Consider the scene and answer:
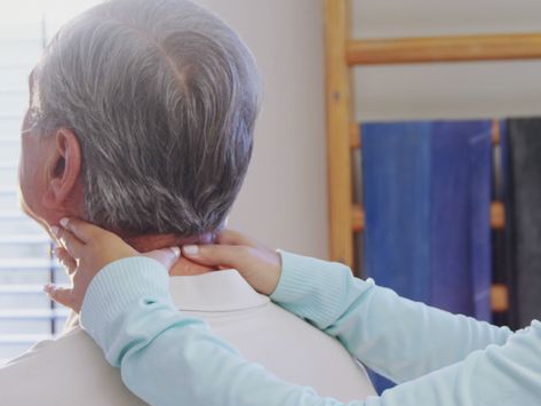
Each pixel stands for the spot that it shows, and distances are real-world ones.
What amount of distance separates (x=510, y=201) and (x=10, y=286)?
1.15m

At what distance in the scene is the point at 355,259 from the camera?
6.74 feet

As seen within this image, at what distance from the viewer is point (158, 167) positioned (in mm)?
976

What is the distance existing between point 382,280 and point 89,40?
113cm

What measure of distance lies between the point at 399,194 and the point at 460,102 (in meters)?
0.23

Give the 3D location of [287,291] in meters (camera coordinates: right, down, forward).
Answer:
(0.02, 0.10, 1.14)

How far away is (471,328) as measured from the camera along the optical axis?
1258mm

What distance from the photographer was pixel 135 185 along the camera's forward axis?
38.7 inches

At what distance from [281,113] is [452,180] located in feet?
1.25

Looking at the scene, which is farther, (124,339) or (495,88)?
(495,88)

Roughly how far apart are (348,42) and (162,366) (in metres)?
1.23

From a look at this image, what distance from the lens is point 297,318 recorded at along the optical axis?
1.15 m

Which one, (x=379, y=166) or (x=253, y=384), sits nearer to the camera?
(x=253, y=384)

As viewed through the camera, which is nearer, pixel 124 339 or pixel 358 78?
pixel 124 339

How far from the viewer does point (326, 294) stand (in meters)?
1.16

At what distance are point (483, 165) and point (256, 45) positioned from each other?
52 cm

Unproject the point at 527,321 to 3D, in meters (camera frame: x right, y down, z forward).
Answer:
(0.47, 0.22, 1.90)

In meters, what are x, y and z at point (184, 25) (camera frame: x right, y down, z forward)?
(-0.08, -0.16, 0.96)

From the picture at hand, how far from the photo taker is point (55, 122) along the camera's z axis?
98 centimetres

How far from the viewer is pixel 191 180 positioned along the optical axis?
3.27 feet

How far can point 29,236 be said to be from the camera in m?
2.41
